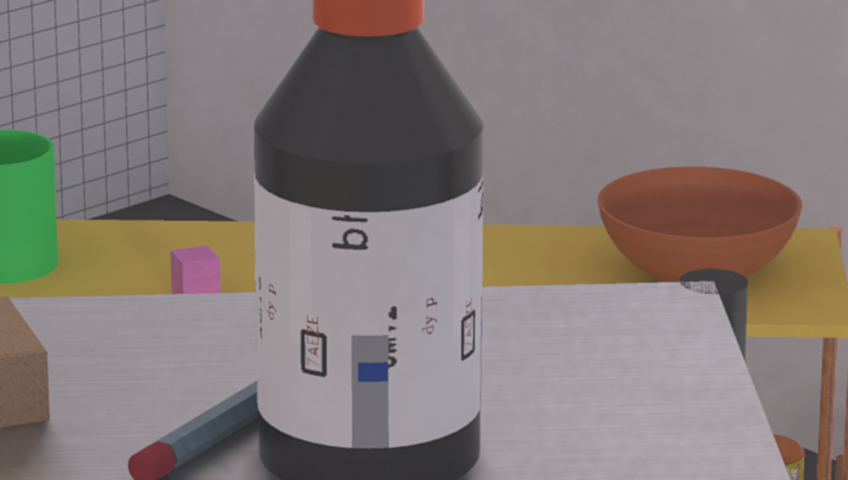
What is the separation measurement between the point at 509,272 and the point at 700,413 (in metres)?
1.723

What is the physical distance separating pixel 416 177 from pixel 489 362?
13.2 centimetres

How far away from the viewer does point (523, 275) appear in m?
2.764

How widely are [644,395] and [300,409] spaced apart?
0.394ft

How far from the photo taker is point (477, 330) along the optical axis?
1000mm

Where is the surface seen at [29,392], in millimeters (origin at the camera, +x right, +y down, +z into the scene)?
(-113, 44, 1035)

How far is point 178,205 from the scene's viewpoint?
17.451 feet

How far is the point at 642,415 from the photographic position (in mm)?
1046

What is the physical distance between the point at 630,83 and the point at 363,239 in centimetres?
364.3

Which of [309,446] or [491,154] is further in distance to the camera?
[491,154]

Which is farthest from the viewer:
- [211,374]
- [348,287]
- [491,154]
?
[491,154]

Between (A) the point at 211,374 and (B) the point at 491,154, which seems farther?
(B) the point at 491,154

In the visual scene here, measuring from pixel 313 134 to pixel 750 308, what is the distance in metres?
1.764

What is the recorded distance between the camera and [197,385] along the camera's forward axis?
1.065 metres

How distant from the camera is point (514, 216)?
481.7 centimetres

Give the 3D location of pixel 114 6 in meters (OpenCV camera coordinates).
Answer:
(-0.444, -0.335, 5.192)

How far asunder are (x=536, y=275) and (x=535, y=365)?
1685mm

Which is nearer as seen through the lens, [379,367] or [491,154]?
[379,367]

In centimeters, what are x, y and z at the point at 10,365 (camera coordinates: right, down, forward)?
(-11.8, 3.6, 103.0)

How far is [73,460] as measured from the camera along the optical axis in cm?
101.6

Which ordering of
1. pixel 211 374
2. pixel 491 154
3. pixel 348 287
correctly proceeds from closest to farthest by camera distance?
1. pixel 348 287
2. pixel 211 374
3. pixel 491 154

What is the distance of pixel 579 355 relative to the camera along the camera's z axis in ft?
3.566

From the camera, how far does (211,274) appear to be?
2.704m
